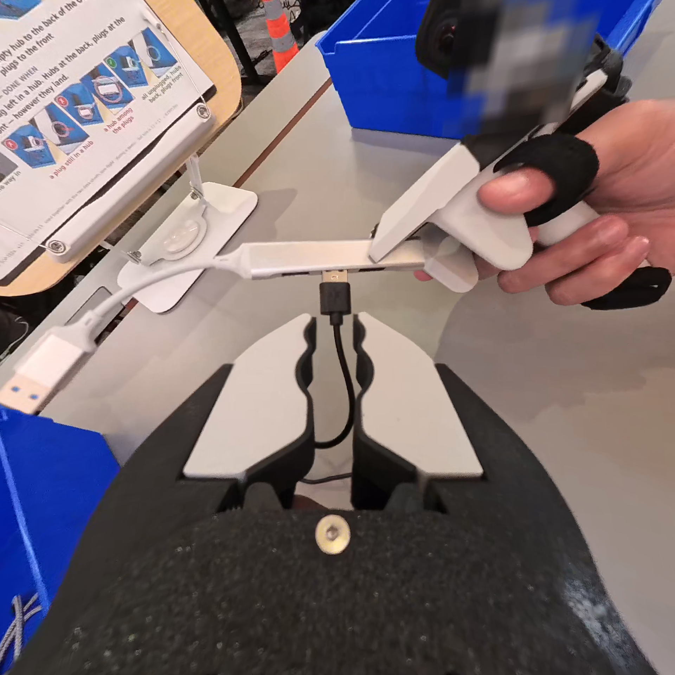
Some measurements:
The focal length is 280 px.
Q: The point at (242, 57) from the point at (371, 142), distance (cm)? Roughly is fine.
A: ~283 cm
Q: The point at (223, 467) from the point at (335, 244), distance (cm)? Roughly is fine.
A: ~10 cm
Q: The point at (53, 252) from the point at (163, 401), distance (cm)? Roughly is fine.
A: ~17 cm
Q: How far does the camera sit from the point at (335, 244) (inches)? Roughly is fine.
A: ~5 in
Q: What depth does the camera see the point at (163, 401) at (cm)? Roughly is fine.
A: ~32 cm
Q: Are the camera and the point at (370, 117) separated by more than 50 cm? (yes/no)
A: no
